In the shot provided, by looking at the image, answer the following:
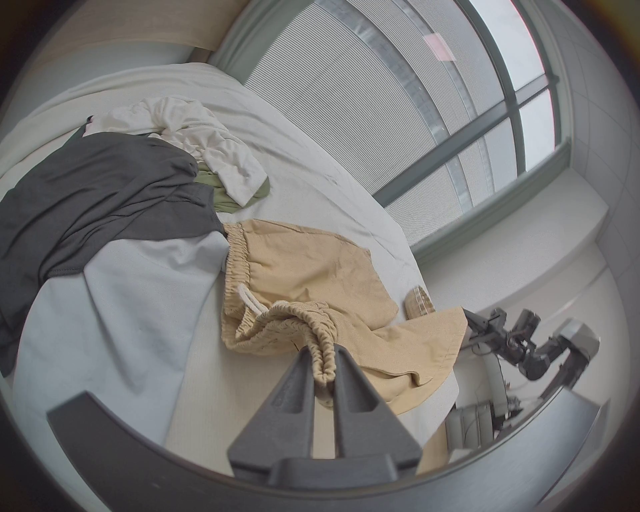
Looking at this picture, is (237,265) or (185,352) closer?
(185,352)

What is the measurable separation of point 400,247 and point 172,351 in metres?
1.142

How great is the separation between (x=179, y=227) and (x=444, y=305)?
2.259 metres

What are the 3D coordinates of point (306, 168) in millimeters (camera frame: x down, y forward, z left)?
(-308, 565, 44)

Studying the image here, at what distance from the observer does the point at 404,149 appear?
115.3cm

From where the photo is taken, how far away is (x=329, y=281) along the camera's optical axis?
12.88 inches

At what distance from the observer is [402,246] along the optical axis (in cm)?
111.6

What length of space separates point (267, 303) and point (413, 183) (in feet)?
4.909

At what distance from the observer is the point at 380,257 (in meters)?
0.655

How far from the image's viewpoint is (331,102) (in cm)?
88.7

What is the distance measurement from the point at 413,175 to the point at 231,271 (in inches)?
60.24

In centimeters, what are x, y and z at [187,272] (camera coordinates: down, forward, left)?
(1.7, 15.9, 14.3)

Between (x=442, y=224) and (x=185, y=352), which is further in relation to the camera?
(x=442, y=224)

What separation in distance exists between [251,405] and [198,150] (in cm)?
37.9

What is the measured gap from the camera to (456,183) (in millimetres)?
1264

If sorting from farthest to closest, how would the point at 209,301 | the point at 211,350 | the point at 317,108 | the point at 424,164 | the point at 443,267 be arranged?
the point at 443,267
the point at 424,164
the point at 317,108
the point at 209,301
the point at 211,350

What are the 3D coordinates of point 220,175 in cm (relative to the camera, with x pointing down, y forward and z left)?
(-13.1, 23.9, 16.0)

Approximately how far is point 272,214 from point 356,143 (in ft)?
3.742

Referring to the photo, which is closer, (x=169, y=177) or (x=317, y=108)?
(x=169, y=177)

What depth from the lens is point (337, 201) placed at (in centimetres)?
59.9

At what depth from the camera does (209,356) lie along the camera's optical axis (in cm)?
14.9

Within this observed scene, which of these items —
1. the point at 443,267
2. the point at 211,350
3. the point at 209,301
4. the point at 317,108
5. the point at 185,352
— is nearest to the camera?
the point at 185,352

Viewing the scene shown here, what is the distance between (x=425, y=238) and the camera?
171.4cm
